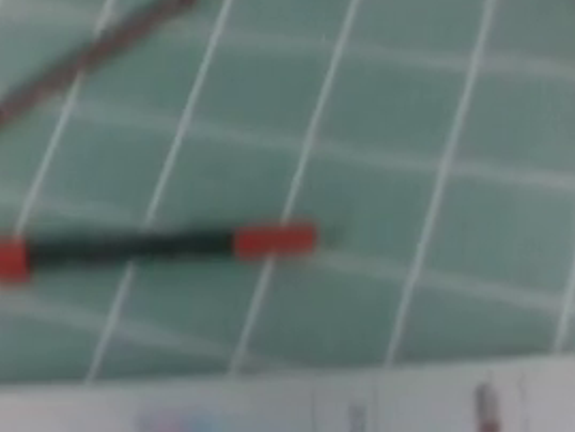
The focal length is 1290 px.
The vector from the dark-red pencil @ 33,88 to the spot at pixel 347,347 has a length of 172 mm.
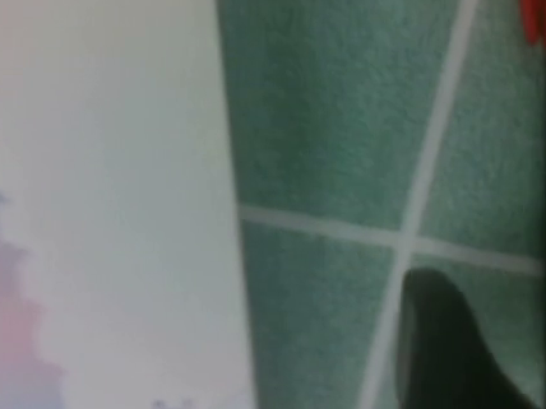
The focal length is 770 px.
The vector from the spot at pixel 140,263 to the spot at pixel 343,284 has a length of 43 mm.
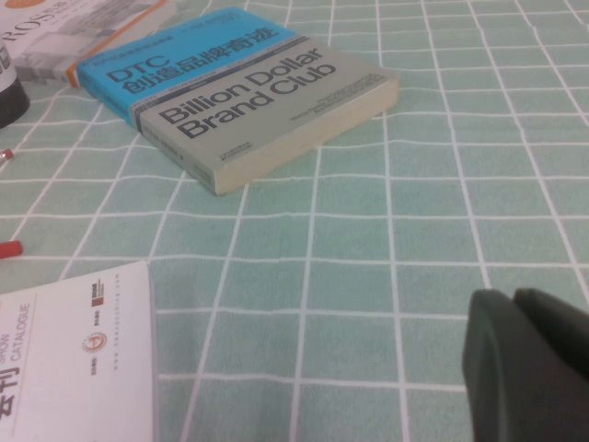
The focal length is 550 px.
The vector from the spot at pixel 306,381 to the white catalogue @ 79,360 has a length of 111 mm.
